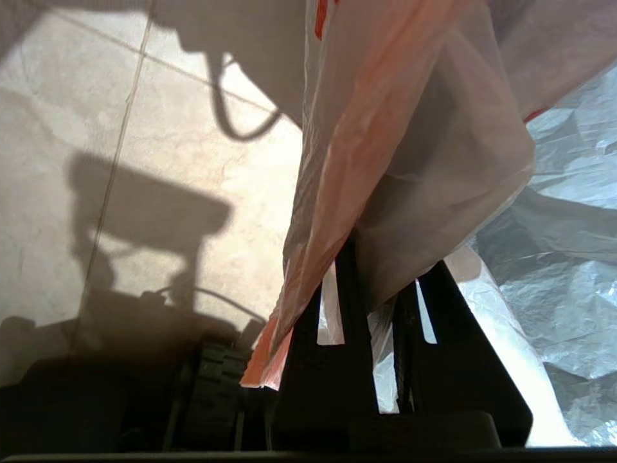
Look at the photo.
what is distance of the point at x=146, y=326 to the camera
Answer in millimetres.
520 millimeters
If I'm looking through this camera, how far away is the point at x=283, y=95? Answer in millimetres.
364 millimeters
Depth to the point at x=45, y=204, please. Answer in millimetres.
416 millimeters
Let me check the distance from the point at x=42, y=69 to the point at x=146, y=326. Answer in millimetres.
304 millimeters
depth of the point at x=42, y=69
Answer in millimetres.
342 millimeters
